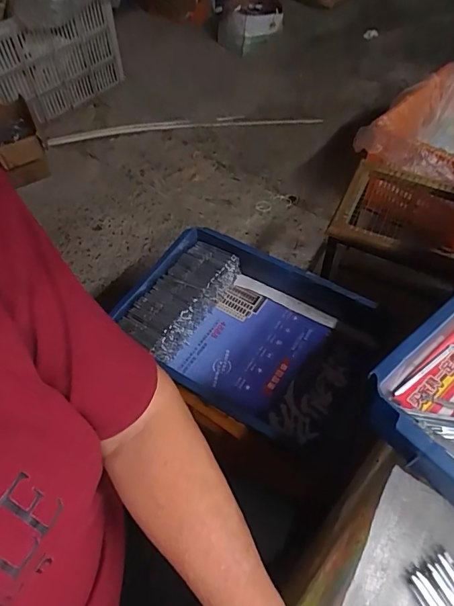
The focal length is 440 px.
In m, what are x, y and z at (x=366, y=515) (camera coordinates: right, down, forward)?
(0.123, 0.188, 0.388)

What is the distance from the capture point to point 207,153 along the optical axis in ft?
4.328

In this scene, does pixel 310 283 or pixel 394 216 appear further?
pixel 394 216

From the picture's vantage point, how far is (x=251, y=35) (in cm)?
146.4

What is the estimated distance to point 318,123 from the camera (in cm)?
142.6

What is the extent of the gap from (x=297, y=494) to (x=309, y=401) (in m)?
0.169

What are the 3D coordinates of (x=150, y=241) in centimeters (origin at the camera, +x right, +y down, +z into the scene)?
(-21.2, -17.0, 121.0)

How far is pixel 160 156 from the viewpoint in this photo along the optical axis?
4.329 ft

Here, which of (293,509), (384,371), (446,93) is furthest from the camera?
(446,93)

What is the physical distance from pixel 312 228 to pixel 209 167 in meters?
0.351

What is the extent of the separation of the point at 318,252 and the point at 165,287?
573 millimetres

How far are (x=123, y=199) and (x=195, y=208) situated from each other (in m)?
0.209

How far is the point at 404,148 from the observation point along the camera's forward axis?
101.4cm

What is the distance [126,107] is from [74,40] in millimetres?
241

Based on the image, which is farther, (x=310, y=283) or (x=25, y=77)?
(x=25, y=77)

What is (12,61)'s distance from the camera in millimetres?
1194

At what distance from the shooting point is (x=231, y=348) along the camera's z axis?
2.520 ft

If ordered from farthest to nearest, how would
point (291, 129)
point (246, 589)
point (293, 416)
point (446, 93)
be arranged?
point (291, 129) → point (446, 93) → point (293, 416) → point (246, 589)

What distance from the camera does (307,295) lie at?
2.574ft

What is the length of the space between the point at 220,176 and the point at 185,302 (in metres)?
0.696

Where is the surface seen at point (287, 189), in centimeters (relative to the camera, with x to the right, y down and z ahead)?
(17.6, -32.9, 126.7)

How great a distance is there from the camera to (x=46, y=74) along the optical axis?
1265 mm

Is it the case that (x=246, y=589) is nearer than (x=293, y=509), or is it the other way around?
(x=246, y=589)
